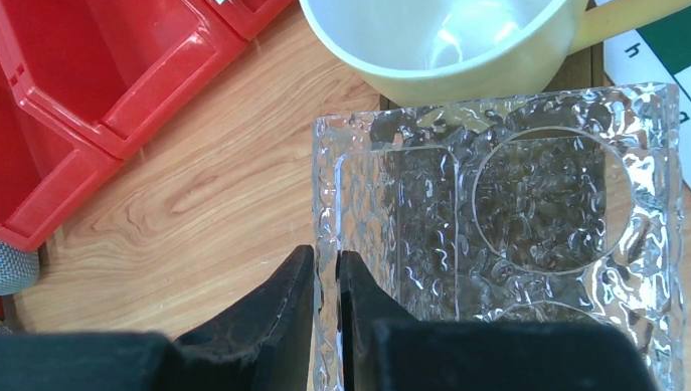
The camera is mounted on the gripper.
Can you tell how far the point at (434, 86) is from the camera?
12.0 centimeters.
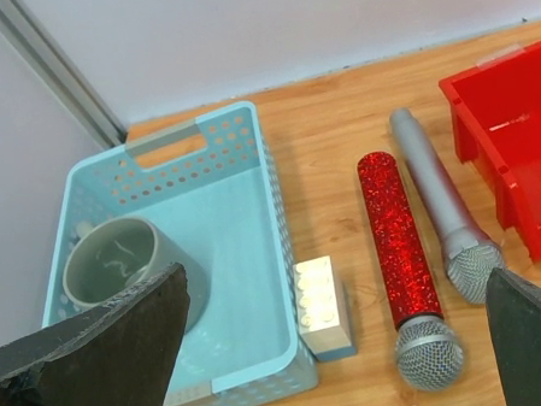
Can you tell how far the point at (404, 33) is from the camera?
63.4 centimeters.
